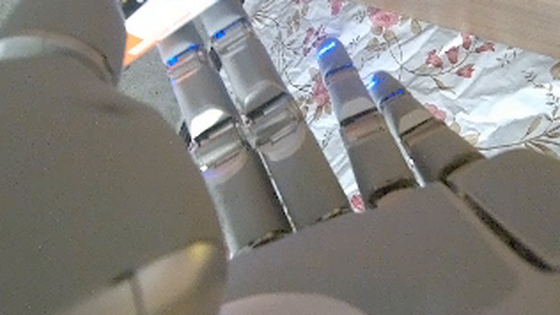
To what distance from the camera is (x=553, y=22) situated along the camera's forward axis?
1.114ft

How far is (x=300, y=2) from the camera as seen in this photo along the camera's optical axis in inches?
28.87

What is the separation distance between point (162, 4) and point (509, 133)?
0.475 meters

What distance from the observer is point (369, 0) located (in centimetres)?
57.0

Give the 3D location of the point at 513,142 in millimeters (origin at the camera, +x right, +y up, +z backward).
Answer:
(290, 17, -464)

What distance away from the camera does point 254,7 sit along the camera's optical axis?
32.63 inches

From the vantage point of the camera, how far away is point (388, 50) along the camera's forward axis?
590 millimetres

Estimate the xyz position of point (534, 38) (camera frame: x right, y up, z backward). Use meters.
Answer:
(0.279, 0.120, -0.400)

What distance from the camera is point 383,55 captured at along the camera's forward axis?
0.595 meters

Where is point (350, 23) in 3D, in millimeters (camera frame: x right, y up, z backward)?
(120, 207, -644)

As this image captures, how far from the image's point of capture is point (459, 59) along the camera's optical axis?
514mm

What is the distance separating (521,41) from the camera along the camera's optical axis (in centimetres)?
42.8

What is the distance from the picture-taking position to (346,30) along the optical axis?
647 millimetres
